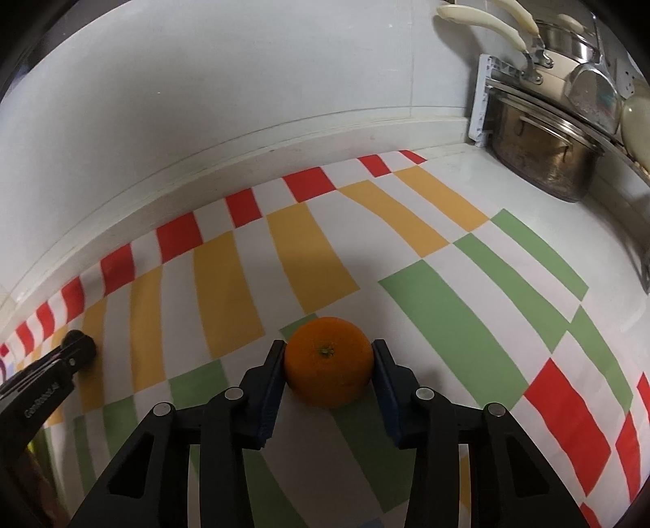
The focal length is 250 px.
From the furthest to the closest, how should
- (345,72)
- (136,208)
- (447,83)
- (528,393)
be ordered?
(447,83), (345,72), (136,208), (528,393)

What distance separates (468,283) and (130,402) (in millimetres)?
242

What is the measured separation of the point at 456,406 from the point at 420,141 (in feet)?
1.084

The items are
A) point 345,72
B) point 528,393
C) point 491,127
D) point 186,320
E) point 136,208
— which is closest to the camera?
point 528,393

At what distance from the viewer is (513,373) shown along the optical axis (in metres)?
0.110

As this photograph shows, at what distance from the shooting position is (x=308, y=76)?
186mm

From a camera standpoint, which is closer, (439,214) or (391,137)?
(439,214)

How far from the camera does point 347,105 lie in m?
0.229

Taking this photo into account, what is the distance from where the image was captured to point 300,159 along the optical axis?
23.2cm

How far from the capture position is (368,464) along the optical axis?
0.302ft

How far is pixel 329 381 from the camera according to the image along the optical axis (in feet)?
0.311

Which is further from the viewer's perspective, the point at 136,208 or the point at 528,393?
the point at 136,208

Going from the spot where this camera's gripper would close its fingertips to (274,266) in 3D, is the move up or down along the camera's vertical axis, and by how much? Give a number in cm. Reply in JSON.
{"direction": "up", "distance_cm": 4.6}

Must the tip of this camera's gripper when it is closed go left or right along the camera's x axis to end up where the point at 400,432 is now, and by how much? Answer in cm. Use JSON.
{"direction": "right", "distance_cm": 2.1}

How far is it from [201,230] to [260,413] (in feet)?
0.596

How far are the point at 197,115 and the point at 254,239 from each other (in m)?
0.129

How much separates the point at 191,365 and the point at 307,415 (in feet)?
0.246

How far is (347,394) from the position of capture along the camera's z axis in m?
0.097

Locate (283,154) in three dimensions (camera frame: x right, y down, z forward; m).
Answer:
(-0.044, -0.122, 0.221)

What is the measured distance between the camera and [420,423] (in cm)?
6.7

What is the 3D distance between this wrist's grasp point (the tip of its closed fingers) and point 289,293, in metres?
0.048

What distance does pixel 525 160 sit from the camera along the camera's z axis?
0.240 metres

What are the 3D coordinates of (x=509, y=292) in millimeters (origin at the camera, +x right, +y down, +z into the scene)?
(129, 9, 146)

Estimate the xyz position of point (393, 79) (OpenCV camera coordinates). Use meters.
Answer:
(0.077, -0.241, 0.223)

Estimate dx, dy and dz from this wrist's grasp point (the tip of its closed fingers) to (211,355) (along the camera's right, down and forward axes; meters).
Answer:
(-0.071, 0.008, 0.003)

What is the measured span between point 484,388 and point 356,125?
274 millimetres

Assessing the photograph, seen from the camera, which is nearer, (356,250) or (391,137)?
(356,250)
